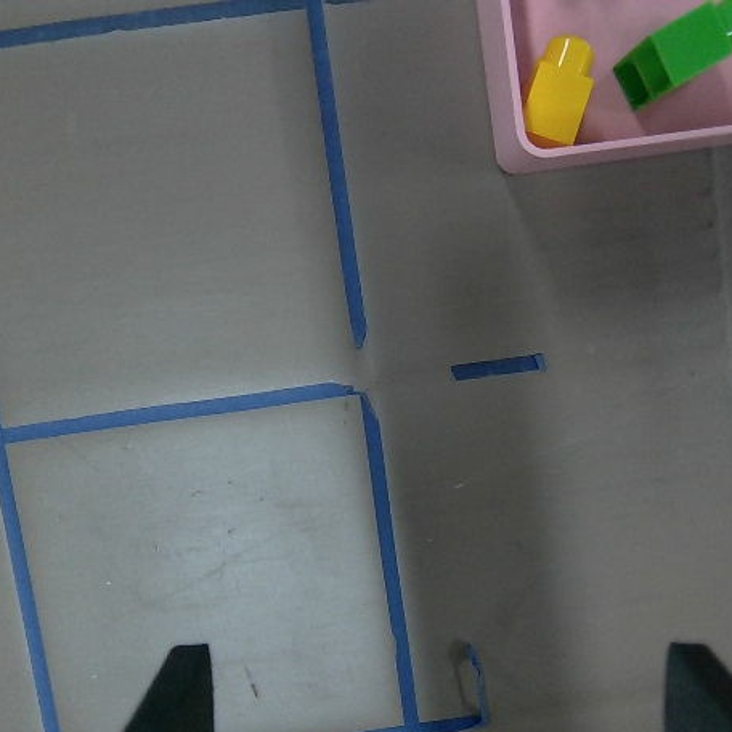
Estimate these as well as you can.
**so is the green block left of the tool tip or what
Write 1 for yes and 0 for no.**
0

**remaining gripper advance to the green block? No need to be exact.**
27 cm

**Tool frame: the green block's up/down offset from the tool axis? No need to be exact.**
up 21 cm

